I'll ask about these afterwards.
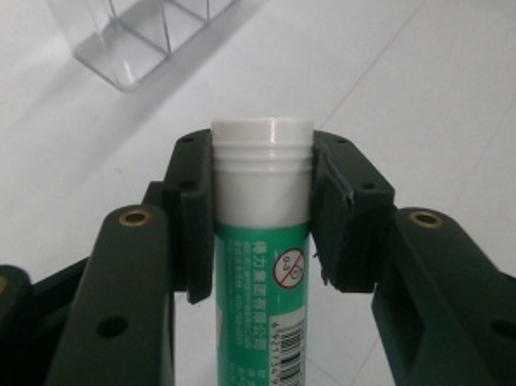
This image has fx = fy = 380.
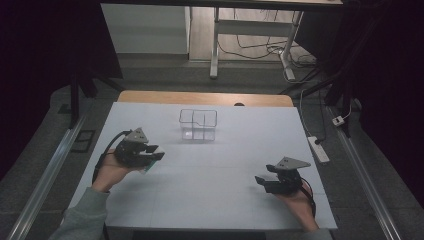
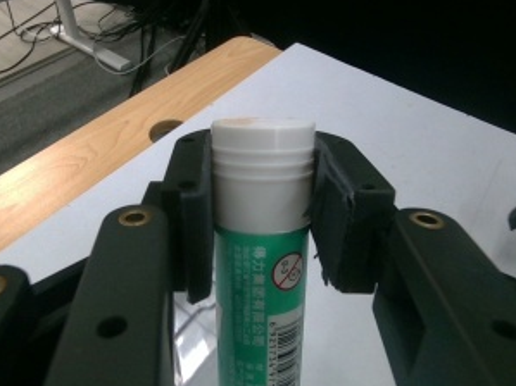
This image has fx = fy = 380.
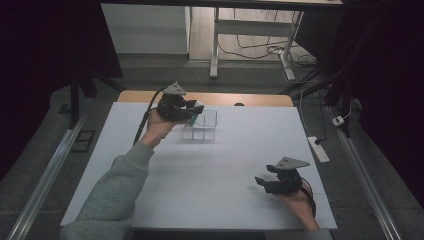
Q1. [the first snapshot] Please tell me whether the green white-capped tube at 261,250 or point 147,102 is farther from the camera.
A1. Point 147,102

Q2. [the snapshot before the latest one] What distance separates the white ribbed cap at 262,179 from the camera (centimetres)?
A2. 8.6 cm

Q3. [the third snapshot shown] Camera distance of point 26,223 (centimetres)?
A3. 32.8 cm

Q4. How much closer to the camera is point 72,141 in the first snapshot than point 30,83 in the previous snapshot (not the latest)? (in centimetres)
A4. 120.3 cm

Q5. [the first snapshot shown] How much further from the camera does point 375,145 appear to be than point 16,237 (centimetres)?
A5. 4.3 cm

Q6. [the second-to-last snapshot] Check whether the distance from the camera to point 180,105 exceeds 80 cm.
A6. No

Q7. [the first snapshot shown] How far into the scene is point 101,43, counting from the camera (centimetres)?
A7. 21.8 cm

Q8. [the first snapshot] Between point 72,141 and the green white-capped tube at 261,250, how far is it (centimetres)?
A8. 19.2 cm

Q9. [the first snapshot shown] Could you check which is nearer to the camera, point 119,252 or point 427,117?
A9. Point 119,252

